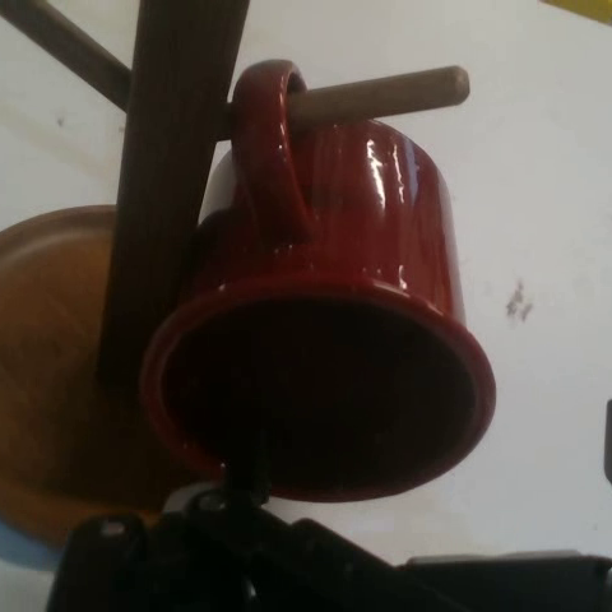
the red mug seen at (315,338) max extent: 12.2 cm
